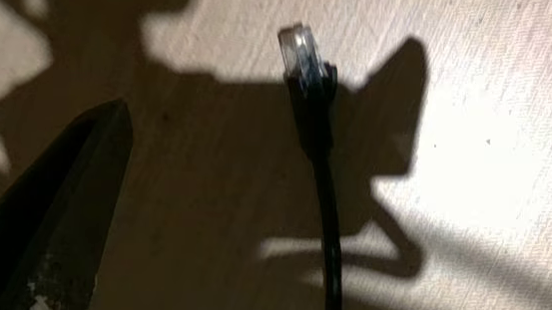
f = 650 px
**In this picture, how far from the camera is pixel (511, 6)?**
21.6 centimetres.

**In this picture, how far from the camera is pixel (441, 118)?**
22.3 centimetres.

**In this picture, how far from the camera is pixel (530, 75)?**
21.9 centimetres.

